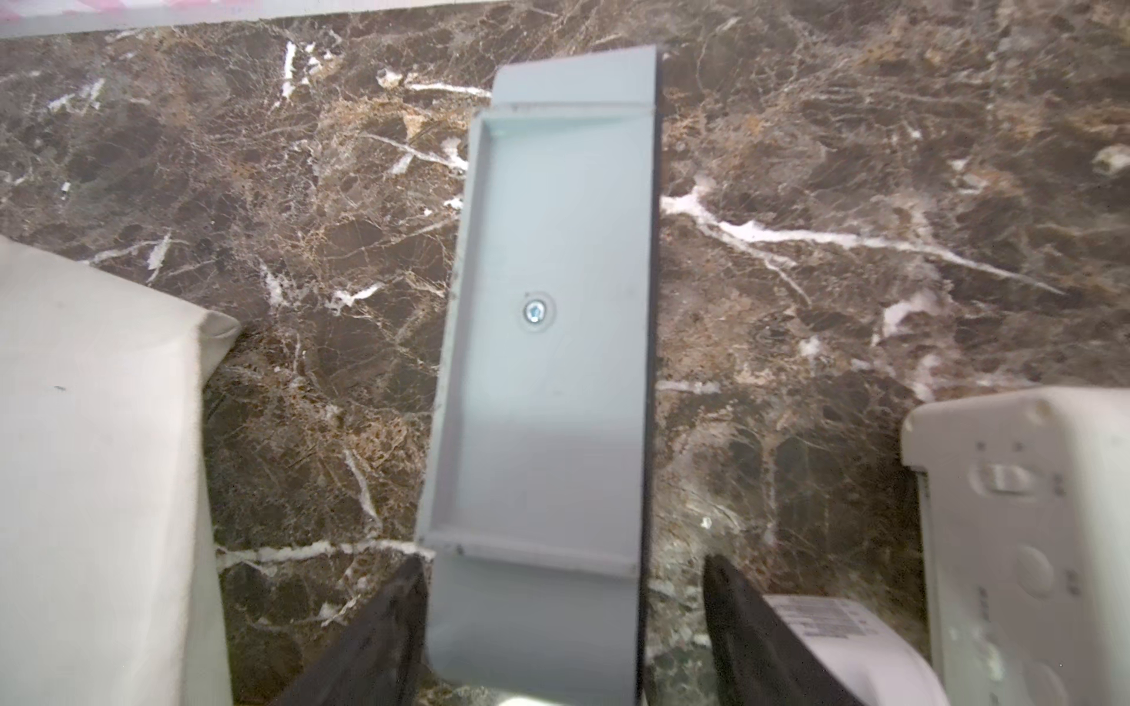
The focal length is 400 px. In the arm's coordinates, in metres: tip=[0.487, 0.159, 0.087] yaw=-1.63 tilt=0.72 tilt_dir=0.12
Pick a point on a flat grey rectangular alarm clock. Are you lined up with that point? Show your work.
Flat grey rectangular alarm clock: at (550, 336)
Going straight down, the gripper lands at: (563, 579)
Error right in the picture ~ 0.002 m
Error up in the picture ~ 0.048 m
Picture right, in the arm's axes = (cos(yaw), sin(yaw)) = (cos(-1.63), sin(-1.63)) = (-0.059, -0.998)
Picture up, in the arm's axes = (-sin(yaw), cos(yaw)) = (0.998, -0.059)
Move = error right * picture right + error up * picture up = 0.002 * (-0.059, -0.998) + 0.048 * (0.998, -0.059) = (0.048, -0.005) m
Goal = tip + move = (0.487, 0.159) + (0.048, -0.005) = (0.535, 0.154) m
Distance to move = sqrt(0.048**2 + (-0.005)**2) = 0.048 m
Lined up (within 0.02 m)? 0.048 >= 0.02, so no
